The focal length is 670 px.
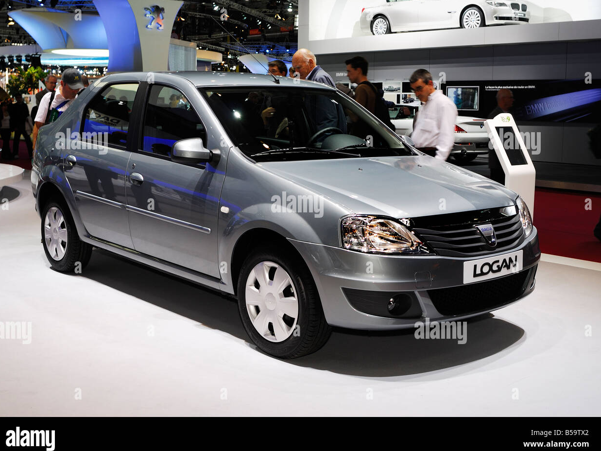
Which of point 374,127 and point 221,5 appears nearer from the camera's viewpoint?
point 374,127

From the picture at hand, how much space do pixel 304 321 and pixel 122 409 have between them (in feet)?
3.43

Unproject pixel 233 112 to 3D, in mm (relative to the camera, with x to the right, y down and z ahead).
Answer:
(-434, -731, 4363)

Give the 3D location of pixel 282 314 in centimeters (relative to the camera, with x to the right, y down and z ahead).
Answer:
(-10, 50, 381)

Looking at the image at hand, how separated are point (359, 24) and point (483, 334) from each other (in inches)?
542

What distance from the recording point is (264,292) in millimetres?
3879

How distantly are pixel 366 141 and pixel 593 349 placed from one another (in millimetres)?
2007

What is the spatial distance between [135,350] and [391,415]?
5.50 ft

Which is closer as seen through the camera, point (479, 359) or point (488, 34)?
point (479, 359)

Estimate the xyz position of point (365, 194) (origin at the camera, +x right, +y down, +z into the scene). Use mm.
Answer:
(352, -168, 3668)

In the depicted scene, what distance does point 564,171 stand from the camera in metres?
14.1

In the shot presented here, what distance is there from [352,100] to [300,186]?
167cm

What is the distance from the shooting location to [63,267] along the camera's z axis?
18.9 ft

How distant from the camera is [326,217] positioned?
11.6 feet

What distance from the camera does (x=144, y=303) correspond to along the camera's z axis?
5.06m

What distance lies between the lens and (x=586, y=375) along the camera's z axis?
3743 mm

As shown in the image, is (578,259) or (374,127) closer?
(374,127)

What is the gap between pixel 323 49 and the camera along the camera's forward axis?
16.6m

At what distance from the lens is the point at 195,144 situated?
13.4ft

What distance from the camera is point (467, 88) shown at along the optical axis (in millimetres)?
16451

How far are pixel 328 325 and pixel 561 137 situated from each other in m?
13.8

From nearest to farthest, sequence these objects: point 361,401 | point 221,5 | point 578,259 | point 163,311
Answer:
point 361,401, point 163,311, point 578,259, point 221,5

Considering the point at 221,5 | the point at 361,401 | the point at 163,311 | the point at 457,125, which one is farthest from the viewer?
the point at 221,5
